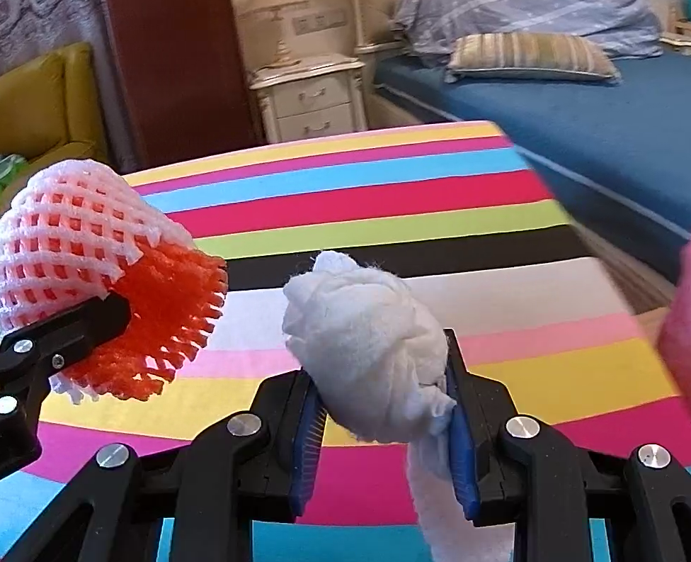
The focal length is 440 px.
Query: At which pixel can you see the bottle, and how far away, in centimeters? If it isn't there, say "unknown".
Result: unknown
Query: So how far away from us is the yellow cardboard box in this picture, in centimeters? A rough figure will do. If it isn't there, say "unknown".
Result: unknown
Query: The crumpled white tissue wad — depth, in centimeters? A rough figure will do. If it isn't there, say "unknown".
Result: The depth of the crumpled white tissue wad is 10 centimeters.
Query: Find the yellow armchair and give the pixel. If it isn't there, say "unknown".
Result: (23, 109)
